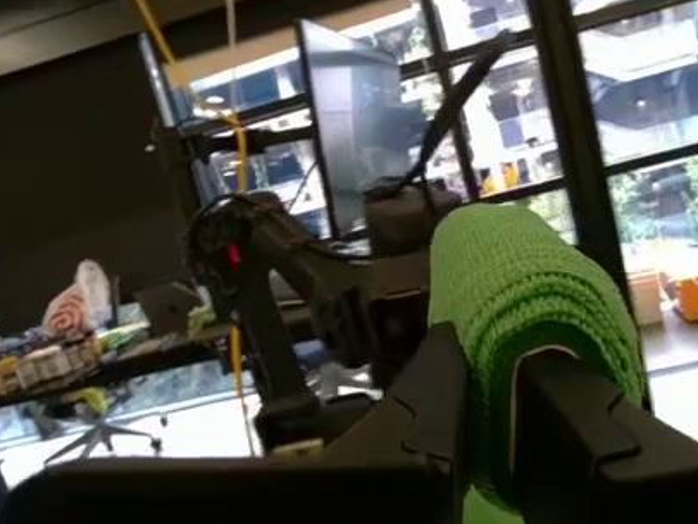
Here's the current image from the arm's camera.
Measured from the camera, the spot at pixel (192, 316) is 7 feet away.
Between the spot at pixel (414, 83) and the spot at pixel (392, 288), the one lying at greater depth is the spot at pixel (414, 83).
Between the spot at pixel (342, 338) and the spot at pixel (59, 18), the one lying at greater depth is the spot at pixel (59, 18).
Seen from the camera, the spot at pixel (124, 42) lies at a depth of 10 feet.
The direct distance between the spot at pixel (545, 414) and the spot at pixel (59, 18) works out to 12 feet.
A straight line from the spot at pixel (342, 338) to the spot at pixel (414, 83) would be 9 feet long.
